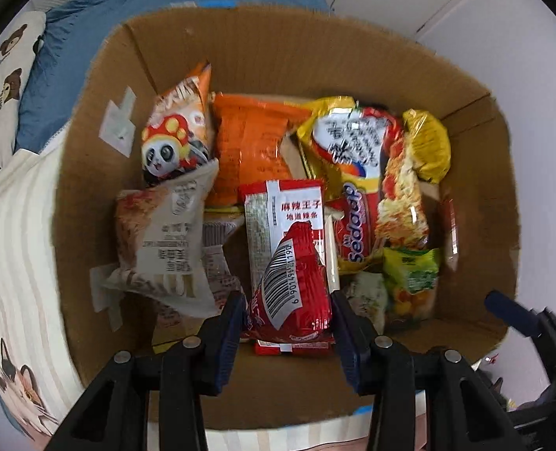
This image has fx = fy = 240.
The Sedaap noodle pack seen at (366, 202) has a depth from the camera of 7.2 in.
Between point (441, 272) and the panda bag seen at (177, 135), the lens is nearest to the panda bag seen at (177, 135).
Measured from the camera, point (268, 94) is 8.3 in away.
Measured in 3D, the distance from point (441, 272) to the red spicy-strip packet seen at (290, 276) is 9.1 in.
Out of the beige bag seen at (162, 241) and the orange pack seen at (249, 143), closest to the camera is the beige bag.
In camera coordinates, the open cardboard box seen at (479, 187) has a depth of 7.4 in.
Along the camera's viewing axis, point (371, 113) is 8.0 in out.
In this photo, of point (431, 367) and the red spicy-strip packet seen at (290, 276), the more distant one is the red spicy-strip packet seen at (290, 276).
